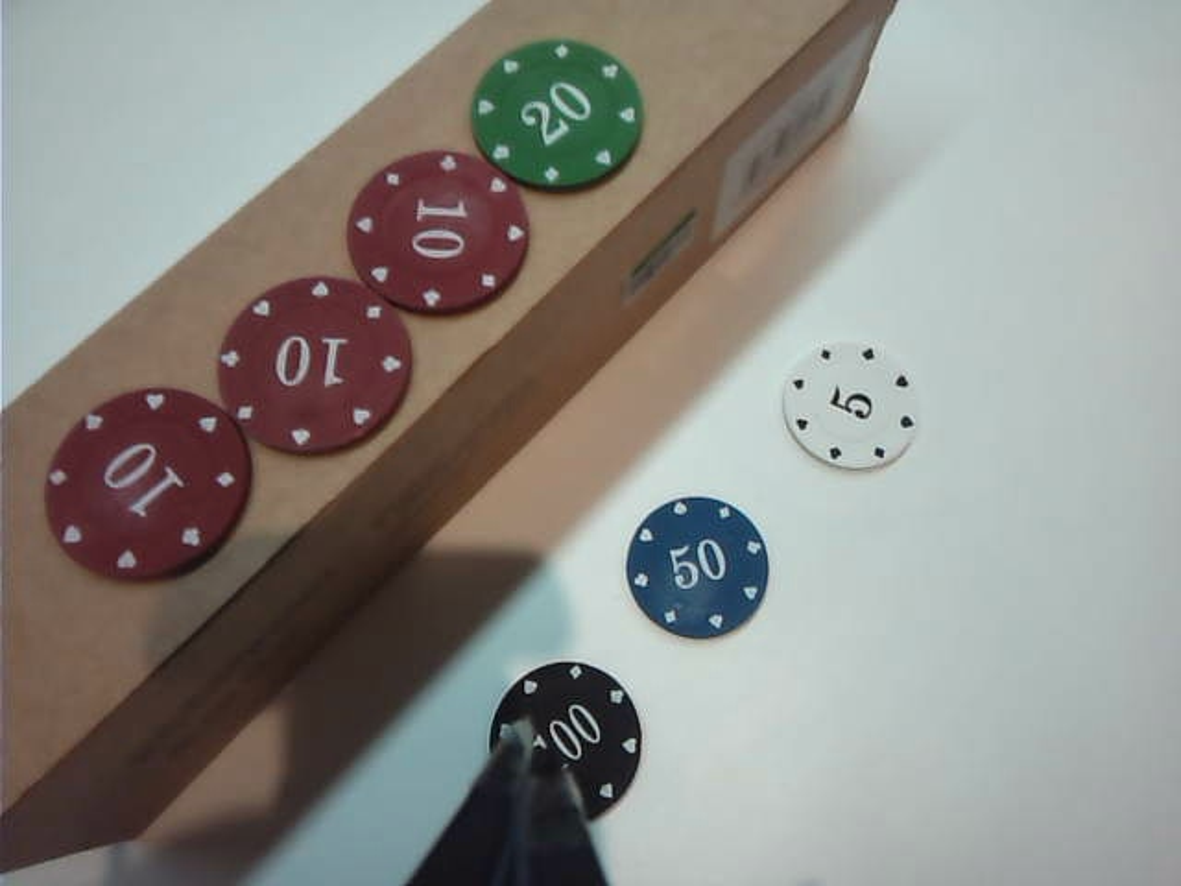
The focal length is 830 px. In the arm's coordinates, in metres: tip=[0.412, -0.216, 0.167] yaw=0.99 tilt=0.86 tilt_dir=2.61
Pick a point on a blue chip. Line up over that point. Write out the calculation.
Blue chip: pixel (700, 567)
Spot straight below the gripper: (595, 765)
Gap right in the picture ~ 0.027 m
Gap up in the picture ~ 0.050 m
Picture right, in the arm's axes = (cos(yaw), sin(yaw)) = (cos(0.99), sin(0.99)) = (0.549, 0.836)
Picture up, in the arm's axes = (-sin(yaw), cos(yaw)) = (-0.836, 0.549)
Move = gap right * picture right + gap up * picture up = 0.027 * (0.549, 0.836) + 0.050 * (-0.836, 0.549) = (-0.027, 0.050) m
New position = tip + move = (0.412, -0.216) + (-0.027, 0.050) = (0.385, -0.166) m
Distance to move = sqrt((-0.027)**2 + 0.050**2) = 0.057 m
Lined up to begin with (within 0.02 m)? 0.057 >= 0.02, so no
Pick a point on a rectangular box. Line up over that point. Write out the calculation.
Rectangular box: pixel (427, 471)
Spot straight below the gripper: (595, 765)
Gap right in the picture ~ -0.038 m
Gap up in the picture ~ 0.063 m
Picture right, in the arm's axes = (cos(yaw), sin(yaw)) = (cos(0.99), sin(0.99)) = (0.549, 0.836)
Picture up, in the arm's axes = (-sin(yaw), cos(yaw)) = (-0.836, 0.549)
Move = gap right * picture right + gap up * picture up = -0.038 * (0.549, 0.836) + 0.063 * (-0.836, 0.549) = (-0.074, 0.003) m
New position = tip + move = (0.412, -0.216) + (-0.074, 0.003) = (0.338, -0.213) m
Distance to move = sqrt((-0.074)**2 + 0.003**2) = 0.074 m
Lined up to begin with (within 0.02 m)? 0.074 >= 0.02, so no
